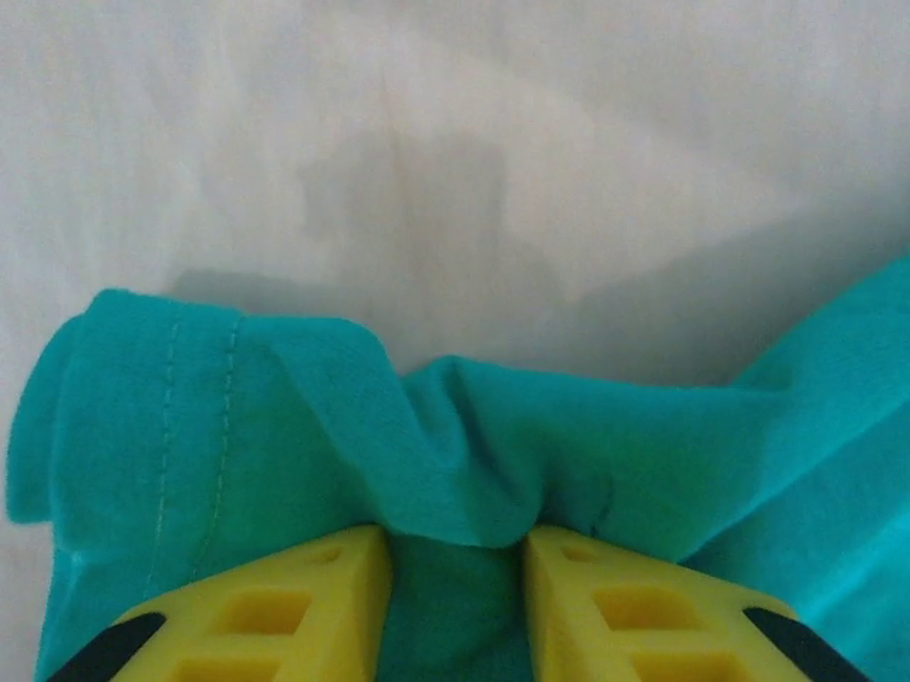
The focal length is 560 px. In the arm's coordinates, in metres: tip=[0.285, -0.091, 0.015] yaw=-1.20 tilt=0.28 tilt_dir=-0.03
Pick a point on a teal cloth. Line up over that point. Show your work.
Teal cloth: at (191, 441)
Where the gripper would land: (451, 553)
Gap right in the image ≈ -0.036 m
Gap up in the image ≈ 0.025 m
Image right, in the arm's axes = (cos(yaw), sin(yaw)) = (cos(-1.20), sin(-1.20)) = (0.362, -0.932)
Image up, in the arm's axes = (-sin(yaw), cos(yaw)) = (0.932, 0.362)
Move = gap right × image right + gap up × image up = -0.036 × (0.362, -0.932) + 0.025 × (0.932, 0.362) = (0.010, 0.043) m
New position = tip + move = (0.285, -0.091) + (0.010, 0.043) = (0.295, -0.048) m
Distance to move = √(0.010² + 0.043²) = 0.044 m
Lined up before moving (within 0.02 m)? 0.044 ≥ 0.02, so no
